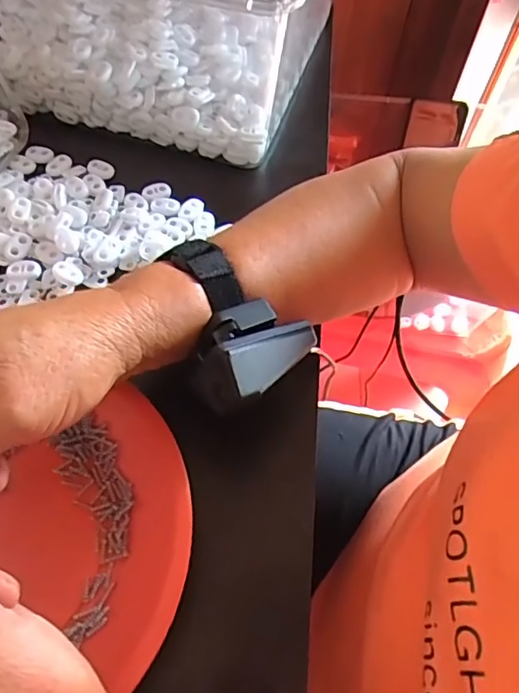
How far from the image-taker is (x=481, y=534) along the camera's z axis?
0.222m

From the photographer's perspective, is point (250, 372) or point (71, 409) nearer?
point (71, 409)

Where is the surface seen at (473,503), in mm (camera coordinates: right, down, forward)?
(87, 63, 231)

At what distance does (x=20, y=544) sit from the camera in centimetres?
28.7

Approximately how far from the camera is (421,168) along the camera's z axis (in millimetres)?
313

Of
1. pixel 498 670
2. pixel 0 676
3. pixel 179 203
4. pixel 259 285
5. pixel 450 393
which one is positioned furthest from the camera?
pixel 450 393

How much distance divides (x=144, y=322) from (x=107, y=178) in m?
0.218

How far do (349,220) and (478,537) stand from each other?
174mm

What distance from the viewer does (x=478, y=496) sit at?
23.0 cm

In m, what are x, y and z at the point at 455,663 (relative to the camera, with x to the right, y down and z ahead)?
(0.072, 0.116, 0.214)

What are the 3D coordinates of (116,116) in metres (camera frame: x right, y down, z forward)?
(-0.114, -0.184, 0.418)

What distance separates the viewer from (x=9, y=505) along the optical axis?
0.964 ft

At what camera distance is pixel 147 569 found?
0.276 metres

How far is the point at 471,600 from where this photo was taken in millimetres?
216

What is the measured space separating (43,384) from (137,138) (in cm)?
29.4

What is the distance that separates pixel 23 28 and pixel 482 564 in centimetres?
49.3

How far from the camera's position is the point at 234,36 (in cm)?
41.8

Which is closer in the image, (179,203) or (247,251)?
(247,251)

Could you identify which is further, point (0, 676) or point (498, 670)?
point (498, 670)

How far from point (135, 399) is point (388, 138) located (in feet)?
2.002

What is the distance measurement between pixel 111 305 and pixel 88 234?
0.153 m

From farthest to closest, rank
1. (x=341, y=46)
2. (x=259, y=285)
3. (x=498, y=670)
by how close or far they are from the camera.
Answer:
(x=341, y=46) → (x=259, y=285) → (x=498, y=670)

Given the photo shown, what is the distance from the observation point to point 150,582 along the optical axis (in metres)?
0.272
